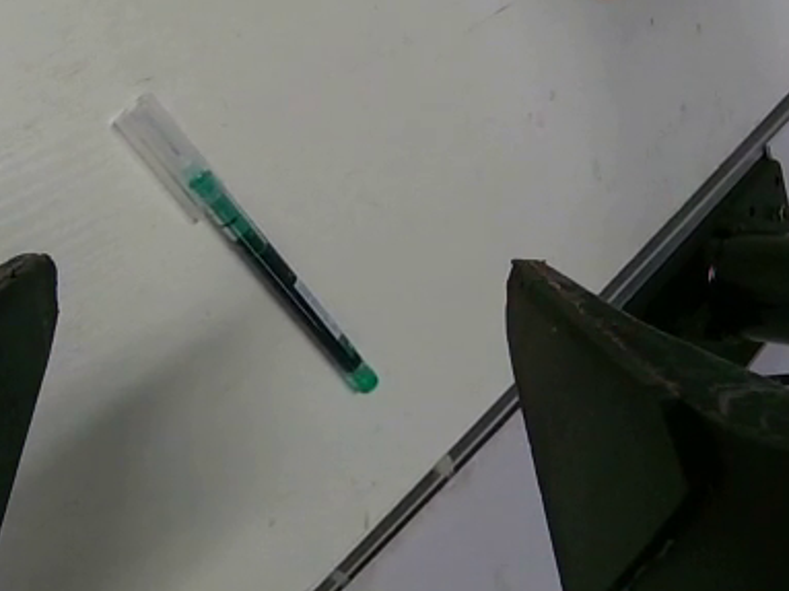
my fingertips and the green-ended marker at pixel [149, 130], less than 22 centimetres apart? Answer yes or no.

yes

